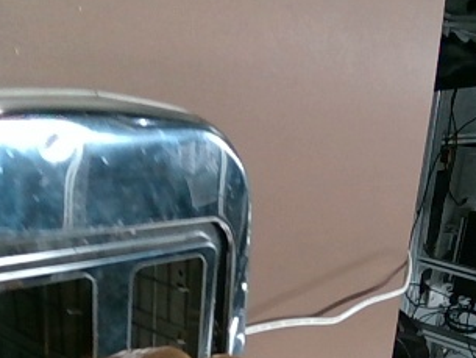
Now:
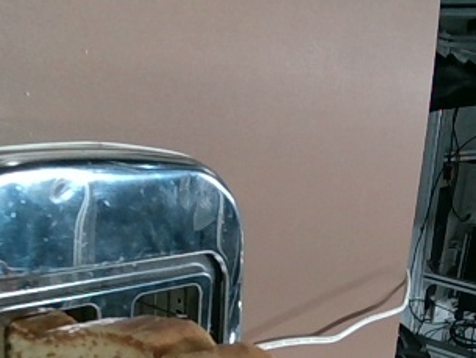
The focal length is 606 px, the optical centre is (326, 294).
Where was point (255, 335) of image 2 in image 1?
[257, 313]
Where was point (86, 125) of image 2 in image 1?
[80, 89]
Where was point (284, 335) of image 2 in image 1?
[286, 315]
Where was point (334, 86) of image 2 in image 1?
[339, 57]
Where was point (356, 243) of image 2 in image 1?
[358, 222]
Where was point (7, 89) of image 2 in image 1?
out of view
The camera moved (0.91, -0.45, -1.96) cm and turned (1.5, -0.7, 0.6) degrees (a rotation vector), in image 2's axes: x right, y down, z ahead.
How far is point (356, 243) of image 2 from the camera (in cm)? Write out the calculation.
Same point in image 1: (358, 222)
Lens distortion: small
Corrected for the turn = (358, 222) rotated by (-1.5, 0.7, -0.6) degrees = (365, 238)
Parallax in x = 365 - 356 = 9 px, too small to triangulate
Depth ≈ 70.7 cm
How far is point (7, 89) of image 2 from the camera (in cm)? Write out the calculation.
Same point in image 1: out of view, so can't triangulate
Depth ≈ 35.0 cm
